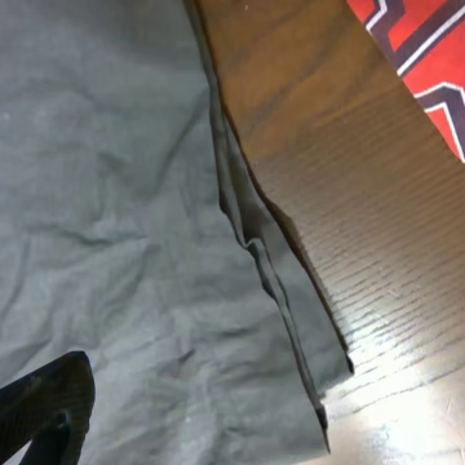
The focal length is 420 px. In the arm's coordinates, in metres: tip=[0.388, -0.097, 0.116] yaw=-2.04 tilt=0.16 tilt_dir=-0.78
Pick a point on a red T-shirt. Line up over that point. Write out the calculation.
Red T-shirt: pixel (438, 36)
Going straight down, the gripper lands at: (284, 231)
Offset right in the image ≈ 0.065 m
Offset up in the image ≈ 0.091 m
Image right, in the arm's axes = (cos(yaw), sin(yaw)) = (cos(-2.04), sin(-2.04)) = (-0.452, -0.892)
Image up, in the arm's axes = (-sin(yaw), cos(yaw)) = (0.892, -0.452)
Move = offset right * image right + offset up * image up = 0.065 * (-0.452, -0.892) + 0.091 * (0.892, -0.452) = (0.052, -0.099) m
Target = tip + move = (0.388, -0.097) + (0.052, -0.099) = (0.440, -0.196) m
Distance to move = sqrt(0.052^2 + (-0.099)^2) = 0.112 m
Lined up already (within 0.02 m)? 0.112 >= 0.02, so no
